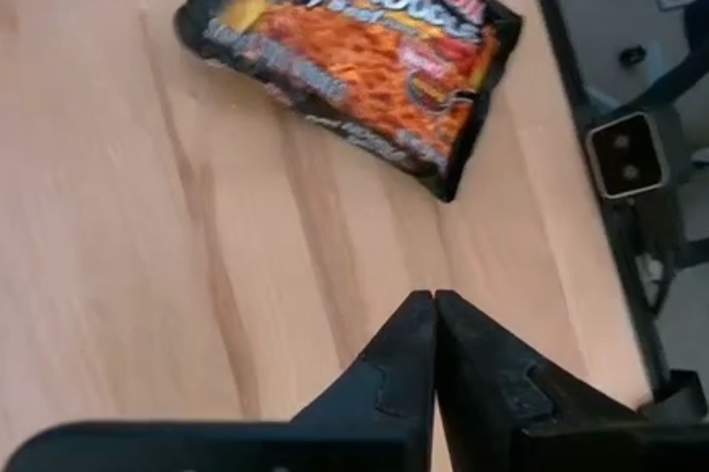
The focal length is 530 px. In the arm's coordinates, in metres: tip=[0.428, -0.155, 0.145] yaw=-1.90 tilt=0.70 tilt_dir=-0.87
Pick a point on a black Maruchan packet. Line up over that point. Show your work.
Black Maruchan packet: pixel (335, 13)
Where the gripper would land: (287, 341)
Offset right in the picture: about 0.008 m
Offset up in the picture: about 0.146 m
Picture right, in the arm's axes = (cos(yaw), sin(yaw)) = (cos(-1.90), sin(-1.90)) = (-0.323, -0.946)
Picture up, in the arm's axes = (-sin(yaw), cos(yaw)) = (0.946, -0.323)
Move = offset right * picture right + offset up * picture up = 0.008 * (-0.323, -0.946) + 0.146 * (0.946, -0.323) = (0.136, -0.055) m
New position = tip + move = (0.428, -0.155) + (0.136, -0.055) = (0.564, -0.210) m
Distance to move = sqrt(0.136^2 + (-0.055)^2) = 0.147 m
Lined up already (within 0.02 m)? 0.147 >= 0.02, so no
